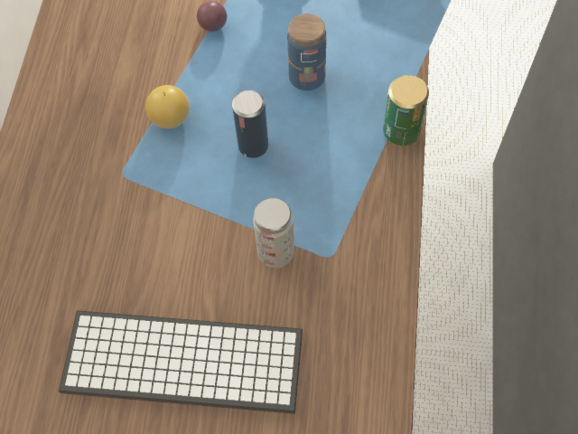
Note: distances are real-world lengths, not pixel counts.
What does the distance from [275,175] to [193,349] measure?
33.6 cm

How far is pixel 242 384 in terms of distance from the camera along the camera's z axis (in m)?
1.22

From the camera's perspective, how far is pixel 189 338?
49.31 inches

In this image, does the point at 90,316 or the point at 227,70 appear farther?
the point at 227,70

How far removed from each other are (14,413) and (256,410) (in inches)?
14.37

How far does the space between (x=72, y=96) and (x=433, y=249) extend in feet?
3.54

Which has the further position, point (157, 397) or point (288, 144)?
point (288, 144)

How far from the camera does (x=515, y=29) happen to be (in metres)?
2.49

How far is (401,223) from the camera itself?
4.434 feet

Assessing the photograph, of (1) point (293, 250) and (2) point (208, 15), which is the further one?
(2) point (208, 15)

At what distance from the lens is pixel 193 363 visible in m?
1.24

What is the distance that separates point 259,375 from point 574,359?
1.716ft

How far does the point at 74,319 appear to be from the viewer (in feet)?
4.23

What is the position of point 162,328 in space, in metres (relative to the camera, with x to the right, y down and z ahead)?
(-0.197, 0.173, 1.264)

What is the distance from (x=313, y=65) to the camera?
1406 mm

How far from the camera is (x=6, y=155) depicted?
143.0 centimetres

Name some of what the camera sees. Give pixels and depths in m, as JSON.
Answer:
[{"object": "ball", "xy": [211, 15], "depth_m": 1.495}, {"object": "jar", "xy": [306, 51], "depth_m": 1.370}]

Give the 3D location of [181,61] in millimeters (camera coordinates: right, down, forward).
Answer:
(-199, -288, 1513)
